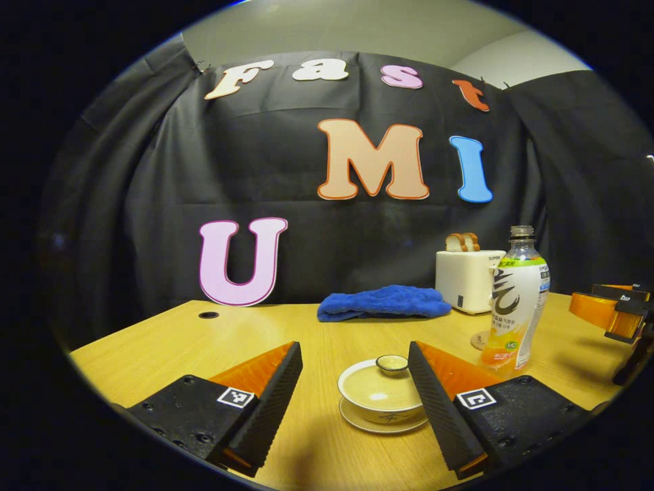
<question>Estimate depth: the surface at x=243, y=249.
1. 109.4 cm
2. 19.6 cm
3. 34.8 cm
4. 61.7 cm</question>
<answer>4. 61.7 cm</answer>
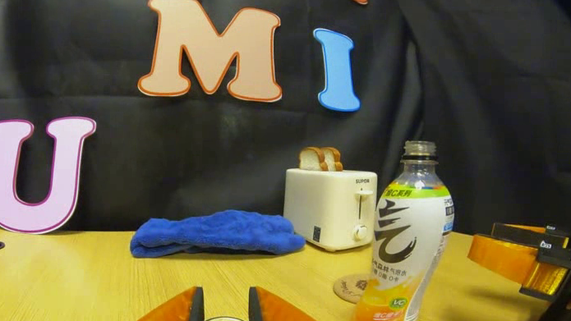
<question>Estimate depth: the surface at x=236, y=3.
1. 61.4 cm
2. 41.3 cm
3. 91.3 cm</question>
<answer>1. 61.4 cm</answer>
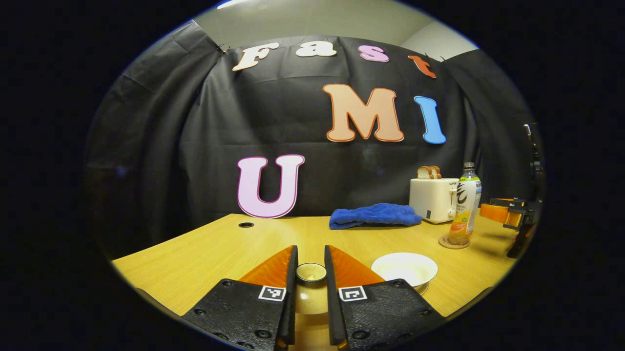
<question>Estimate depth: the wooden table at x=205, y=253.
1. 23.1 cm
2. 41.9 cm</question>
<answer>1. 23.1 cm</answer>
